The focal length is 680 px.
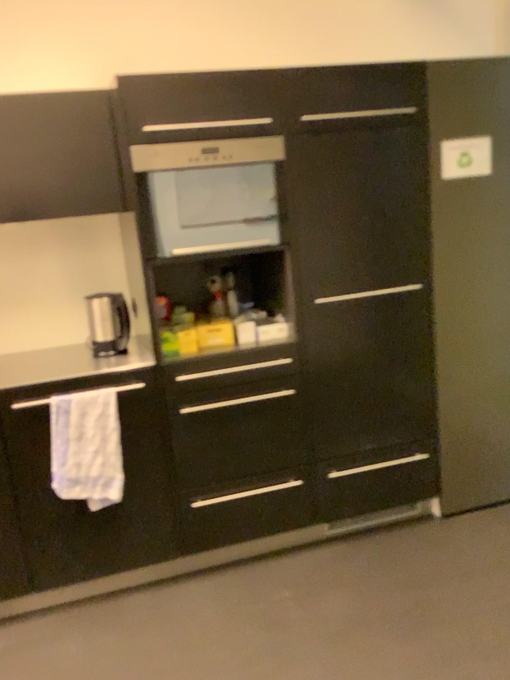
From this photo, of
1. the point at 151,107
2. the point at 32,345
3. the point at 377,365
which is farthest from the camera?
the point at 32,345

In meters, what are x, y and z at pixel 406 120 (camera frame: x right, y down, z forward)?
(0.57, -0.82, 2.55)

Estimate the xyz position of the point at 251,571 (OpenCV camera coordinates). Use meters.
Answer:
(-0.01, 0.91, 2.65)

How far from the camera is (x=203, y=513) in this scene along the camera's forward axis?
8.58ft

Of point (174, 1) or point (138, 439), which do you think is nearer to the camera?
point (138, 439)

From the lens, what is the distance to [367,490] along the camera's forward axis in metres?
2.81

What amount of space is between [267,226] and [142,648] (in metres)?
1.53

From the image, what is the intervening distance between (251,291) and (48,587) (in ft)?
4.59

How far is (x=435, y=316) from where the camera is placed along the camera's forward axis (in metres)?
2.73

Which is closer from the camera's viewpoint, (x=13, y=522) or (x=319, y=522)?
(x=13, y=522)

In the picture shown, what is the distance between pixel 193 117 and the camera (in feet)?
7.68

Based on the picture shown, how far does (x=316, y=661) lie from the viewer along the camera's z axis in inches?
83.3

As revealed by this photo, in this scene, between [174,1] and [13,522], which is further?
[174,1]

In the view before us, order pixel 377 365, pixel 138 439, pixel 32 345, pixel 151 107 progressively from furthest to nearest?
pixel 32 345 > pixel 377 365 > pixel 138 439 > pixel 151 107

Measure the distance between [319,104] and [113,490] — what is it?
1.58m

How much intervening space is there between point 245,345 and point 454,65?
1.32 meters

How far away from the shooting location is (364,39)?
10.1 ft

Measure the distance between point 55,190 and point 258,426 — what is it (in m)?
1.15

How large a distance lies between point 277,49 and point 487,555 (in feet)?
7.43

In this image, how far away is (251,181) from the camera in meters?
2.45

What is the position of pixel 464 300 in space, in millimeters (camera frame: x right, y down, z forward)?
(852, -159, 2761)

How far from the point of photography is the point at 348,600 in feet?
7.91

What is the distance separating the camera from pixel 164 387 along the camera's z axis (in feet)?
8.12
